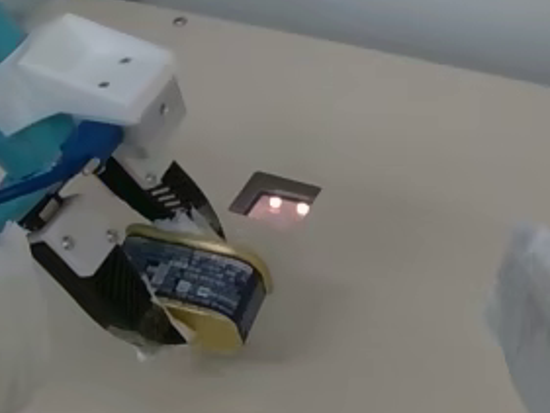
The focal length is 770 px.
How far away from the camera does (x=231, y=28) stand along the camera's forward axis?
32.49 inches

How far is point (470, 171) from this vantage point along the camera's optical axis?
0.63 metres

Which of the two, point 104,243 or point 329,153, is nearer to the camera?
point 104,243

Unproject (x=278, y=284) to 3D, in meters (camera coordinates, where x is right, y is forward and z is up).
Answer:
(0.003, 0.570, -0.059)

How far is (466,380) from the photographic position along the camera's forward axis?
0.49 metres

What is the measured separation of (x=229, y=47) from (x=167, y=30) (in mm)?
81

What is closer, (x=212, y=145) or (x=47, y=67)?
(x=47, y=67)

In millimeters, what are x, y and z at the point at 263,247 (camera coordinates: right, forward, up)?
(-9, 598, -33)

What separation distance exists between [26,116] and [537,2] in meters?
0.51

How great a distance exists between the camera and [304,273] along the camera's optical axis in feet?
1.89

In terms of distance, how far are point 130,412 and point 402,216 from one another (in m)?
0.26

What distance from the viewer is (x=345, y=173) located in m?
0.65

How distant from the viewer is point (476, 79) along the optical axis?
2.367 feet

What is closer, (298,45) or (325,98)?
(325,98)

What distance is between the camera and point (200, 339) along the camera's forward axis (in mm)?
467

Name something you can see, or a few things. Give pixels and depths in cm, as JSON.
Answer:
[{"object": "held can", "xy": [200, 284], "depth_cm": 44.4}]

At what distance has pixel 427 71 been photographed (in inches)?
29.02

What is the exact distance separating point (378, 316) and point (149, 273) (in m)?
0.17
